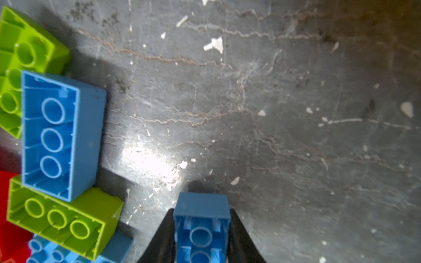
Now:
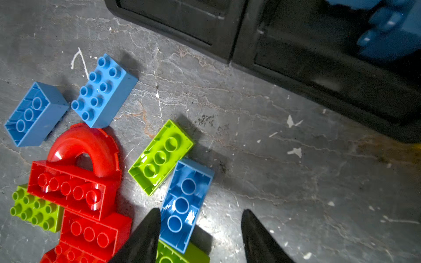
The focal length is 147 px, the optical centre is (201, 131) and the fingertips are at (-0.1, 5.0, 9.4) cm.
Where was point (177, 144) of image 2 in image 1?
[34, 53]
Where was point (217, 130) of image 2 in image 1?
[102, 26]
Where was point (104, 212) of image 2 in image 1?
out of view
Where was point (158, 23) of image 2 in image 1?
out of view
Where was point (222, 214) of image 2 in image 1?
[131, 149]
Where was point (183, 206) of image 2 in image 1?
[55, 141]
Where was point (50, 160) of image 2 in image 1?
out of view
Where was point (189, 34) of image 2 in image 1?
out of view
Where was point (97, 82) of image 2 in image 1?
out of view
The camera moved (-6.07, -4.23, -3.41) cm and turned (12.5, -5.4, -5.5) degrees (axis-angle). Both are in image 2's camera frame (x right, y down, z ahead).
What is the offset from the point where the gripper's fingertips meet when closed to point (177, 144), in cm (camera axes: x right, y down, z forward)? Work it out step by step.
In image 1: (34, 53)
Lens distortion: small
Without the rotation = (34, 53) rotated by (-12.5, 5.4, 5.5) degrees = (80, 83)
Disparity in x = 80 - 177 = -97 px
Pixels from centre = 80 - 201 = -121 px
Depth = (focal length × move right - pixels from centre × move ahead) / disparity = (147 × (-6.07) - (-121) × (-3.41)) / (-97) = (-892.29 - 412.61) / (-97) = -1304.9 / (-97) = 13.5 cm
Right of the camera = (x - centre x) × depth / focal length = (177 - 201) × 13.5 / 147 = -2.2 cm
Down from the camera = (y - centre y) × depth / focal length = (144 - 131) × 13.5 / 147 = 1.2 cm
From the fingertips = (right, down, depth) - fingertips = (-2.2, 1.2, 13.5) - (-0.1, 5.0, 9.4) = (-2.1, -3.8, 4.1) cm
Between the fingers? no
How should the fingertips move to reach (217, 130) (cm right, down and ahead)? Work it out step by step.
In image 1: (102, 26)
Lens distortion: small
Without the rotation = (102, 26) rotated by (-12.5, 5.4, 5.5) degrees = (138, 66)
Disparity in x = 138 - 217 = -79 px
Pixels from centre = 138 - 201 = -63 px
Depth = (focal length × move right - pixels from centre × move ahead) / disparity = (147 × (-6.07) - (-63) × (-3.41)) / (-79) = (-892.29 - 214.83) / (-79) = -1107.12 / (-79) = 14.0 cm
Right of the camera = (x - centre x) × depth / focal length = (217 - 201) × 14.0 / 147 = 1.5 cm
Down from the camera = (y - centre y) × depth / focal length = (130 - 131) × 14.0 / 147 = -0.1 cm
From the fingertips = (right, down, depth) - fingertips = (1.5, -0.1, 14.0) - (-0.1, 5.0, 9.4) = (1.6, -5.1, 4.6) cm
Between the fingers? no
